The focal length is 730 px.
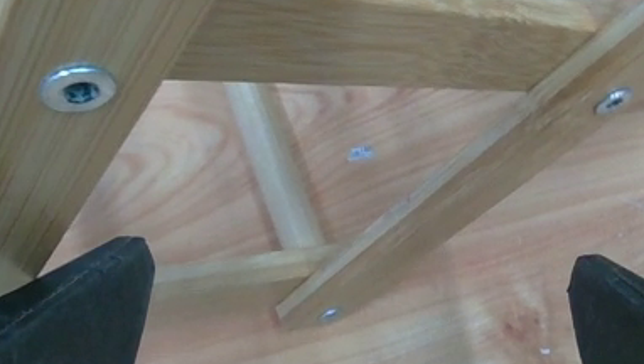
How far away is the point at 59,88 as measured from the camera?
9.8cm

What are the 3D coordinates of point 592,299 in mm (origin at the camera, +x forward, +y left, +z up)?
(134, -51, -22)

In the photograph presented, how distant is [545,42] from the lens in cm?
13.7

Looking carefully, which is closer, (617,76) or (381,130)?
(617,76)

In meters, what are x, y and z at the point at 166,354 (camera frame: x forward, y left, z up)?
(0.230, 0.048, -0.054)

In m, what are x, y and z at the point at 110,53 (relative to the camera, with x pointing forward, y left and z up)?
(0.096, 0.027, 0.017)

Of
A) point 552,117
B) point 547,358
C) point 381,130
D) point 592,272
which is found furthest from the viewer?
point 381,130

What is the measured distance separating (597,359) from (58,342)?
9.2 cm

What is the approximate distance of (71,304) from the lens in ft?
0.375

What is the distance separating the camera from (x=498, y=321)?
8.37 inches

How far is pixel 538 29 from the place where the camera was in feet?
0.434

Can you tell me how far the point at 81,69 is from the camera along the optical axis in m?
0.097

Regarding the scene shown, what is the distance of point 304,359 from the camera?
221 millimetres

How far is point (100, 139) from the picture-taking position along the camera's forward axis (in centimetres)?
11.0

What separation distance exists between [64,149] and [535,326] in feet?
0.491

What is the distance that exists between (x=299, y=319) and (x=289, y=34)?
0.122 m

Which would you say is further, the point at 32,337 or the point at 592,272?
the point at 592,272

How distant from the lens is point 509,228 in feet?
0.727

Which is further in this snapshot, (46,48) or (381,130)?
(381,130)

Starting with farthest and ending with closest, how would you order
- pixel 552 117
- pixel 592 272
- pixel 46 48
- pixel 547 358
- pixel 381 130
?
pixel 381 130, pixel 547 358, pixel 552 117, pixel 592 272, pixel 46 48

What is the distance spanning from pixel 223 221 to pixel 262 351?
4.5cm

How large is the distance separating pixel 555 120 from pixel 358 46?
6.0 cm

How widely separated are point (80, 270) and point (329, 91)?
5.45 inches
